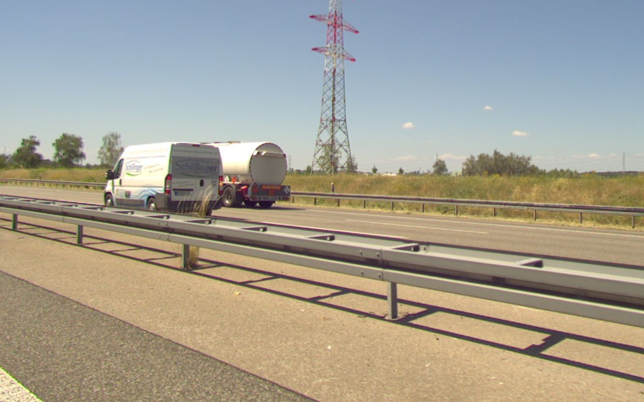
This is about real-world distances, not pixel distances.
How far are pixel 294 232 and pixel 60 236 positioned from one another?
206 inches

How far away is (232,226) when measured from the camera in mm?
16108

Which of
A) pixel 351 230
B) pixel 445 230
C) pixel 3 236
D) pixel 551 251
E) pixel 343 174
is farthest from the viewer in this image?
pixel 343 174

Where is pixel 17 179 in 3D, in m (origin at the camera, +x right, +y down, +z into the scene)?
(-42.02, -3.13, 80.84)

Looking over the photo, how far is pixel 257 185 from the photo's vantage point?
16286 millimetres

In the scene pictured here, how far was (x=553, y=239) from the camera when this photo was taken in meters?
14.3

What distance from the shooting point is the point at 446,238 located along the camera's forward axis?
1381cm

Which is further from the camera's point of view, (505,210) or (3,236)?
(505,210)

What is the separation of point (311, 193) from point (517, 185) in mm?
10587

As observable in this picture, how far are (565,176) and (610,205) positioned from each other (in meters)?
5.38

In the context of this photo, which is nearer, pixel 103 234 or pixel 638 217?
pixel 103 234

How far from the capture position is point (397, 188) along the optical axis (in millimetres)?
32792

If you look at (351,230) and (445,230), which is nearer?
(351,230)

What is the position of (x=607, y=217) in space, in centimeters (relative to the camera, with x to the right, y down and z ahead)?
(1208, 72, 2230)

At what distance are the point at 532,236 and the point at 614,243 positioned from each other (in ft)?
6.92

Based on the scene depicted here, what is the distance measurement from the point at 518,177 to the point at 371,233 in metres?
16.1

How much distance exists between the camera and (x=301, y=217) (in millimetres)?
21733

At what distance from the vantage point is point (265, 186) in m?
16.5

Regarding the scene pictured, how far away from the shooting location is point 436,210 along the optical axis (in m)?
28.7

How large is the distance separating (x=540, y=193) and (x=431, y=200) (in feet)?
17.8

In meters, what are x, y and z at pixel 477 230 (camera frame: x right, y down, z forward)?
(4.77, 0.89, 16.51)

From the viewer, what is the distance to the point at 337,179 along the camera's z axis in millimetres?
38338

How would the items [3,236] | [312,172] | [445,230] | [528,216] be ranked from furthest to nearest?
[312,172]
[528,216]
[445,230]
[3,236]
